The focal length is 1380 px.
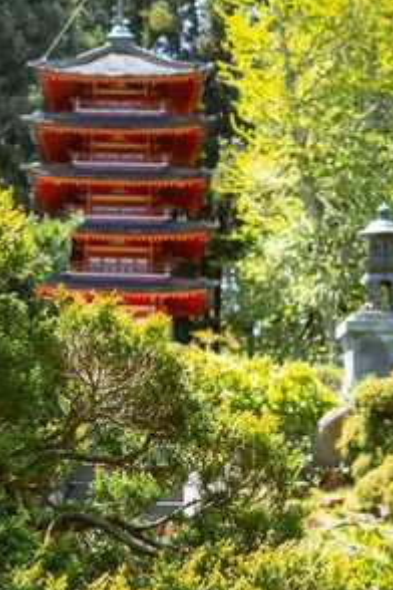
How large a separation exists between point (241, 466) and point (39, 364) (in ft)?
4.73

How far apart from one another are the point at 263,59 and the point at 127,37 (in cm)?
290

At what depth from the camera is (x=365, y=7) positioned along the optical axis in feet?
93.3

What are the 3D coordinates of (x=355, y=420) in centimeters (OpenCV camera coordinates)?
(202, 159, 1747)

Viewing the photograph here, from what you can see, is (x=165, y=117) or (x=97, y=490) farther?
(x=165, y=117)

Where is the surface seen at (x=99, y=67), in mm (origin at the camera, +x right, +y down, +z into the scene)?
(-1966, -4575, 28060)

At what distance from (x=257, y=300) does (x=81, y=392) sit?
21.6m

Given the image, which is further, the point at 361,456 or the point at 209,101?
the point at 209,101

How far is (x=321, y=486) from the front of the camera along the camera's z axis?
61.8 ft

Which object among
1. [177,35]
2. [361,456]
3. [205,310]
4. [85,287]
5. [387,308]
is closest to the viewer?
[361,456]

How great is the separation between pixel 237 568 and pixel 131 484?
4.25 ft

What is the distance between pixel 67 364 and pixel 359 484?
344 inches

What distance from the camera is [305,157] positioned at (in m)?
28.9

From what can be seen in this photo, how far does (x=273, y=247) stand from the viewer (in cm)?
2905

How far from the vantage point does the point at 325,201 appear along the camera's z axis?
29128mm

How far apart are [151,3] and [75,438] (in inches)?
1375

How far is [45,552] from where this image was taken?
7469 mm

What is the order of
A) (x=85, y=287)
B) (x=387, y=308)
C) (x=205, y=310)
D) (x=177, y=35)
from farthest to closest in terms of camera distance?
(x=177, y=35) > (x=205, y=310) > (x=85, y=287) > (x=387, y=308)

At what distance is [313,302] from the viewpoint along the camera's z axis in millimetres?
27851

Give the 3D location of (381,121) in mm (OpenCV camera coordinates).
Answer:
(3941, -3676, 29820)

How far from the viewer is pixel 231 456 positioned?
858 cm

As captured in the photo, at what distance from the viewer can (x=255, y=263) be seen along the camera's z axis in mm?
29872
